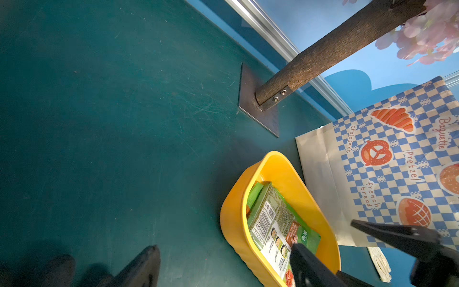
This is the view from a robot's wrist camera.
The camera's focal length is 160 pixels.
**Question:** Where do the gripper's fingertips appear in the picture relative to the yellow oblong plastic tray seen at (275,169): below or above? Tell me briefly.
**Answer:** In the picture, the gripper's fingertips are below the yellow oblong plastic tray seen at (275,169).

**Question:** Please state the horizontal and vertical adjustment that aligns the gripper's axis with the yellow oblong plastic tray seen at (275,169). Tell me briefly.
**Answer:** It's 8.4 cm to the right and 6.2 cm down.

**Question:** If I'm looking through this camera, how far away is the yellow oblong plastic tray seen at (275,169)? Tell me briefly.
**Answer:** Estimated at 27.8 cm.

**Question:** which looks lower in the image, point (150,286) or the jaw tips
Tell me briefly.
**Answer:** Point (150,286) is lower in the image.

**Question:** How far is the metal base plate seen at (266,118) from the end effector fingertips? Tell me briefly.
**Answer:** About 32.7 cm.

